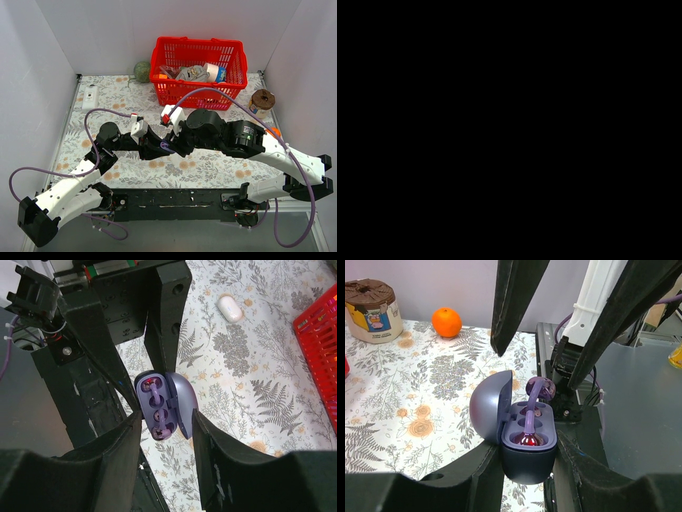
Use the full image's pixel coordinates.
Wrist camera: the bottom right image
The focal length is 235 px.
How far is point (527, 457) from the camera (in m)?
0.103
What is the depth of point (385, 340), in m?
0.590
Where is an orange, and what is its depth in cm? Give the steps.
Position in the image: (446, 321)
Edges: (437, 332), (456, 313)
Apparent size = √((456 - 437)² + (332 - 313)²) = 27 px
Physical size ≈ 7.5 cm
Depth = focal length · physical size / apparent size = 235 · 7.5 / 27 = 65.3 cm
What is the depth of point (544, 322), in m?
0.758
